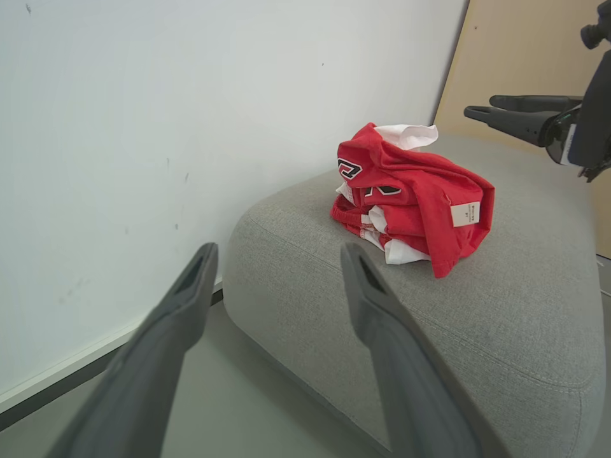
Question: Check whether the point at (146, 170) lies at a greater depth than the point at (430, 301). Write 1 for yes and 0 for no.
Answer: 1

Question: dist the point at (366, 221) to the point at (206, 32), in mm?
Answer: ~387 millimetres.

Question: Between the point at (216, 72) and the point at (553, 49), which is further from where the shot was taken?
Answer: The point at (553, 49).

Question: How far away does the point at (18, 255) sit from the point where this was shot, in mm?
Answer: ~371 millimetres.

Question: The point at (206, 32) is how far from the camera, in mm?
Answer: ~479 millimetres.

